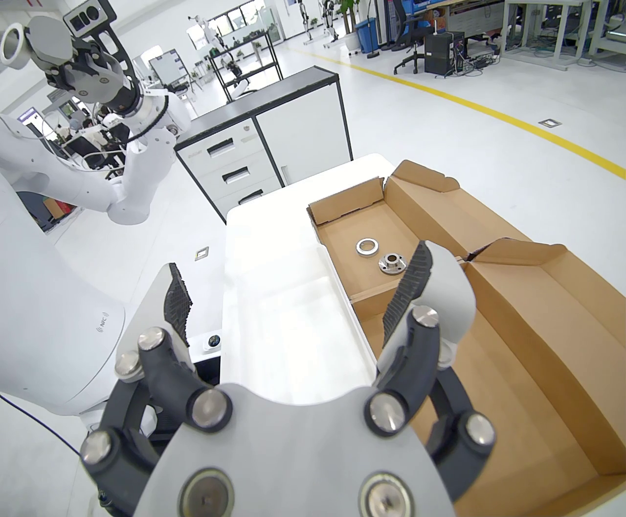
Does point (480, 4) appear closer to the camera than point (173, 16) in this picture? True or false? true
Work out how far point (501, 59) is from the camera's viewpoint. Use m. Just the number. 2.67
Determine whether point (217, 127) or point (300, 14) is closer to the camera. point (217, 127)
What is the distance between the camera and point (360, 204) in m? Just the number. 0.65
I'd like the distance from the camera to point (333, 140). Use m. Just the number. 1.05
